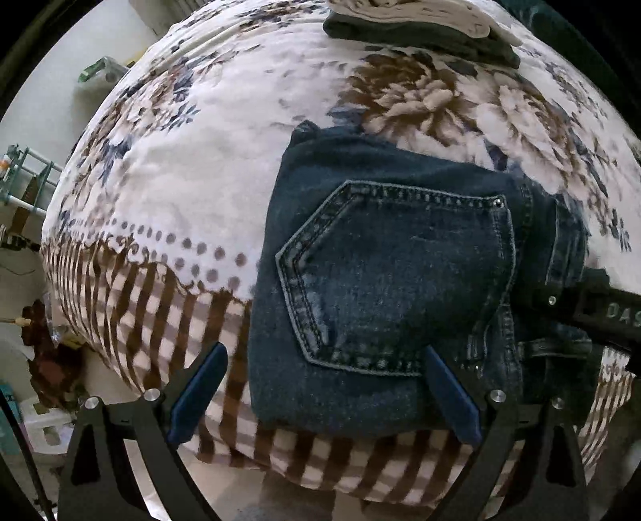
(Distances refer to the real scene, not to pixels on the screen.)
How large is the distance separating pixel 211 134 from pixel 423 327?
27.1 centimetres

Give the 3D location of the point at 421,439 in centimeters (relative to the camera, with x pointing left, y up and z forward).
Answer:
(-7.2, -12.2, 13.8)

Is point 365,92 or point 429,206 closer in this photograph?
point 429,206

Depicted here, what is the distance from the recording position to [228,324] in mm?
177

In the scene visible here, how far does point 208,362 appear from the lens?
0.313 feet

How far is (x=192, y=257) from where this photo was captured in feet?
0.636

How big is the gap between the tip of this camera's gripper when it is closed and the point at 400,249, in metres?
0.066

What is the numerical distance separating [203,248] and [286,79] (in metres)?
0.214

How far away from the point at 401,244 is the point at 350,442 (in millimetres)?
143

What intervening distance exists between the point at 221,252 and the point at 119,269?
0.143 meters

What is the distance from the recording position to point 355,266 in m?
0.140

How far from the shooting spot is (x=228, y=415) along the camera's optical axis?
0.164 meters

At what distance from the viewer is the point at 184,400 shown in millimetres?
69

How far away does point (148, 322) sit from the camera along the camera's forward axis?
190mm

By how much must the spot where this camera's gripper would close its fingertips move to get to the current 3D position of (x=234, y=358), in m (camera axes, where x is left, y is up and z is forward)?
(0.066, -0.032, 0.041)

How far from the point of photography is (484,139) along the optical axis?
0.580 ft

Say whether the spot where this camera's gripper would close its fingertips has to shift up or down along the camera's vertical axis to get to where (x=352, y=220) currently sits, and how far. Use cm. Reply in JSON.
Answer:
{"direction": "up", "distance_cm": 6.5}

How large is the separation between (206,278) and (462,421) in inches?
7.75

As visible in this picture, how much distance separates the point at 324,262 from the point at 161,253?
0.166m

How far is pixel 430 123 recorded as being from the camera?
18.8 cm

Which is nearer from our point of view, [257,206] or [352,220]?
[352,220]

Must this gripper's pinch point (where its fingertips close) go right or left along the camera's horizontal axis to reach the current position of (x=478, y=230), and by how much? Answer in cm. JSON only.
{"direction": "right", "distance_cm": 9.7}

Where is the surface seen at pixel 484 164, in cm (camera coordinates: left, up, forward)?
(-14.8, 9.7, 17.3)

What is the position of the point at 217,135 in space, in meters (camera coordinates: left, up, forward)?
(0.113, 0.146, 0.219)
